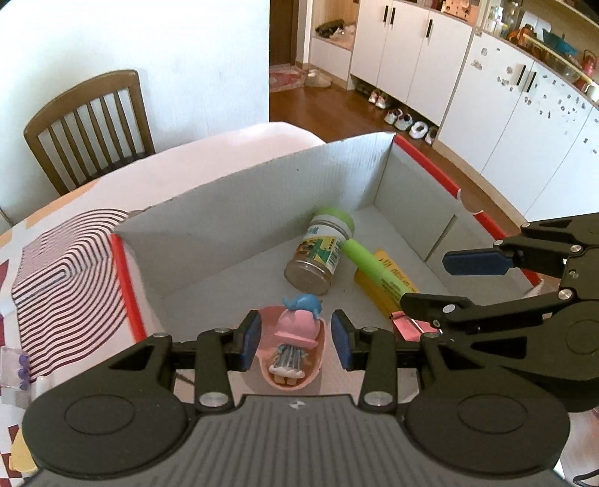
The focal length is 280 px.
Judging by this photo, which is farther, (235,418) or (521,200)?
(521,200)

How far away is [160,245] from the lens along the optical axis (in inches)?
8.32

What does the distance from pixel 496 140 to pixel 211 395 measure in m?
1.896

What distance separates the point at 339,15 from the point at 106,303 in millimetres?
3005

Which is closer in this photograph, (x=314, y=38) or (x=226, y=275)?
(x=226, y=275)

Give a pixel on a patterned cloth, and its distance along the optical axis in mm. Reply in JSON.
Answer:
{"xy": [64, 259], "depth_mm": 258}

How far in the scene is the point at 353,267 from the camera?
29.4 cm

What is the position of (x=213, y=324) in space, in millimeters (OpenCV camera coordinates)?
(-78, 70, 250)

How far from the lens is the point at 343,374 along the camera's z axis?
0.231 metres

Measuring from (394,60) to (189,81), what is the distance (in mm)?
1585

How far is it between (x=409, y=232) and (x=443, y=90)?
1.765m

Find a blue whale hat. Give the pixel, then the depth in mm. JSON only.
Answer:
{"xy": [296, 337], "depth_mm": 210}

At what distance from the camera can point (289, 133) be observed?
1.423 ft

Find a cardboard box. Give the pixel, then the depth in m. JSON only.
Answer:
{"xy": [240, 210], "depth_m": 0.238}

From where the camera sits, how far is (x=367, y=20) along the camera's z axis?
1601 millimetres

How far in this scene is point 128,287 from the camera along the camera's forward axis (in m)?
0.155

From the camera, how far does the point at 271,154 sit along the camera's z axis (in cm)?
39.6

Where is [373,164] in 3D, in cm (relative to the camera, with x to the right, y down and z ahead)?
(8.4, -9.3, 28.9)

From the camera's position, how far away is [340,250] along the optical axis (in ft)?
0.866

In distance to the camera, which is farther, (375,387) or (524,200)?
(524,200)
